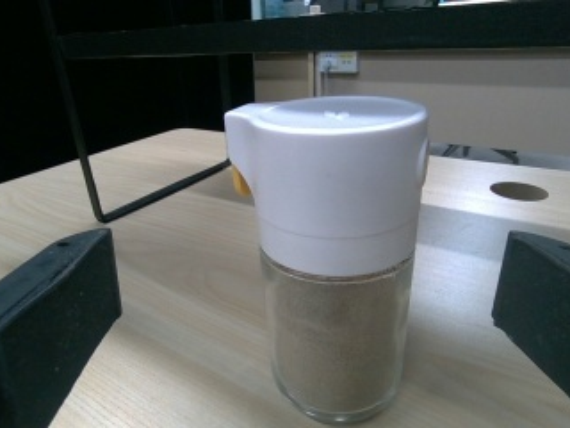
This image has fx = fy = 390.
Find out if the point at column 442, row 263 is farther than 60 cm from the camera No.
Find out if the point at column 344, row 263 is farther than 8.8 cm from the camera Yes.
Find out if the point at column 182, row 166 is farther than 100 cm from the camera No.
